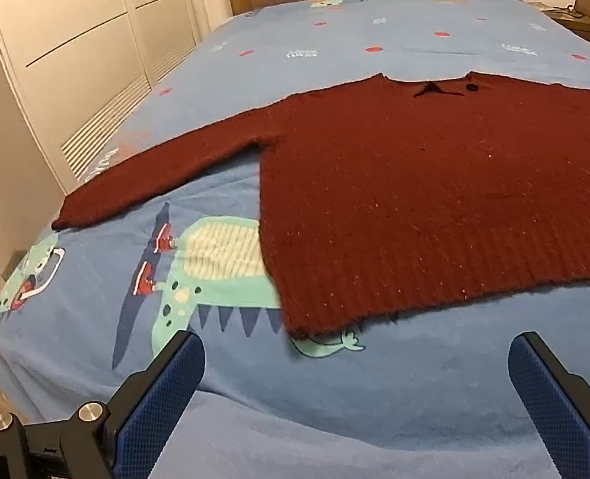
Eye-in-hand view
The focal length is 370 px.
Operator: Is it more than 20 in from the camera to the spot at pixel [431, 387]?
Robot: No.
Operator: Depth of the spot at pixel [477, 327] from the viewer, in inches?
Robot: 9.9
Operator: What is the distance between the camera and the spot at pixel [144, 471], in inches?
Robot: 2.8
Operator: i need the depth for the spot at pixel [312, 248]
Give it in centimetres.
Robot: 33.9
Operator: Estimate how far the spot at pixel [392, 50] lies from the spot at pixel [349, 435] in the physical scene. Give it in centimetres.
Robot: 80.8
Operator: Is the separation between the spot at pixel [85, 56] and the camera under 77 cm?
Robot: No.
